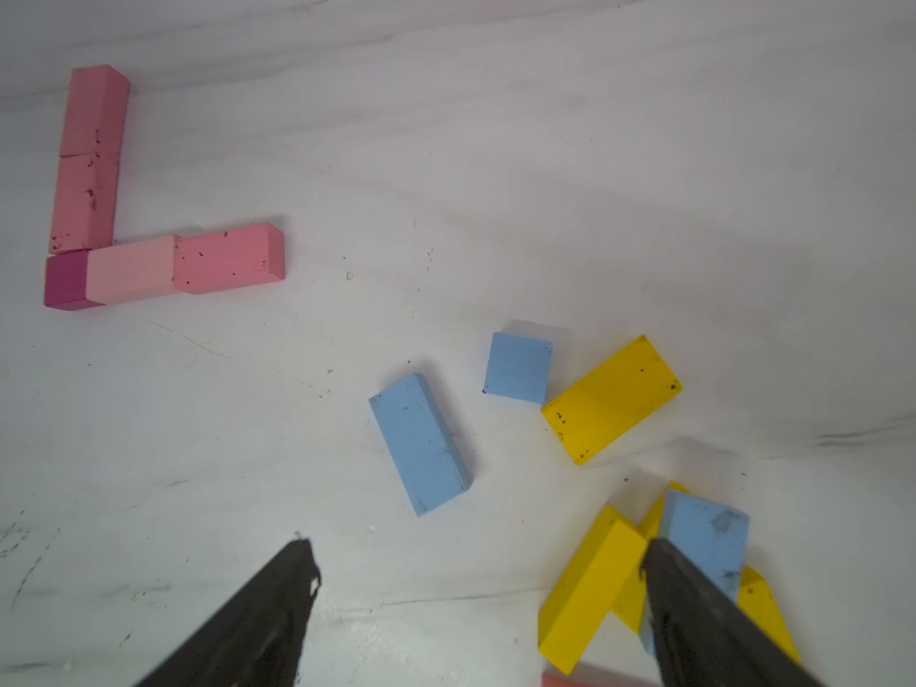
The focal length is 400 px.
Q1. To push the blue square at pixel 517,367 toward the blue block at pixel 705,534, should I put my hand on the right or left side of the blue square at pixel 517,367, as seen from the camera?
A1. left

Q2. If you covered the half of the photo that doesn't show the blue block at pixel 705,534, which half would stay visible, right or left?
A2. right

